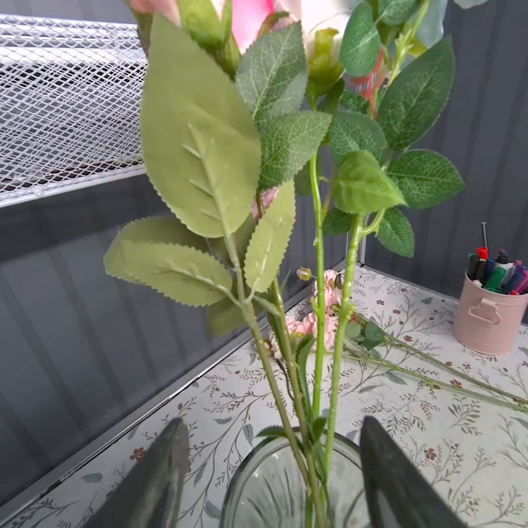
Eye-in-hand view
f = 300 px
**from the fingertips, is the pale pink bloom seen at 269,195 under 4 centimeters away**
No.

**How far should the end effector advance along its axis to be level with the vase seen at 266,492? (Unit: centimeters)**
4 centimeters in the pointing direction.

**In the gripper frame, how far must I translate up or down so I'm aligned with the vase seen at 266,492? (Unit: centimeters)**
Go 11 centimeters down.

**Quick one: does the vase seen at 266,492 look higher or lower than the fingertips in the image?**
The vase seen at 266,492 is lower in the image.

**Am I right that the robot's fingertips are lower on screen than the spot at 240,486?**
No.

